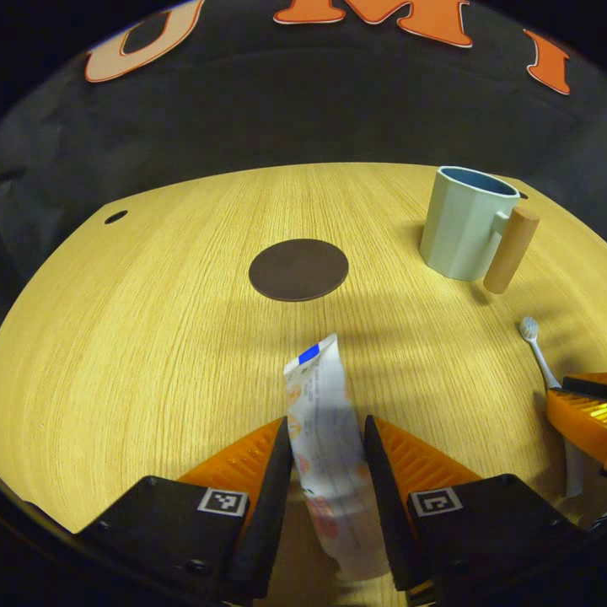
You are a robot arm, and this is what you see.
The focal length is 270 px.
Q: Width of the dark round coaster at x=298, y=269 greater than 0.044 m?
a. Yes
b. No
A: a.
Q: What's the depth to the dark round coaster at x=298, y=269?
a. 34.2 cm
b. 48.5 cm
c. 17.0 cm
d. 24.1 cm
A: d.
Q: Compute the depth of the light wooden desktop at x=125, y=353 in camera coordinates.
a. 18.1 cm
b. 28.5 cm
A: a.
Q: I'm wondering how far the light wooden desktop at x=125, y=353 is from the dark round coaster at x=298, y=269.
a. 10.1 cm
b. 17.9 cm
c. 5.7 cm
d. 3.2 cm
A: b.
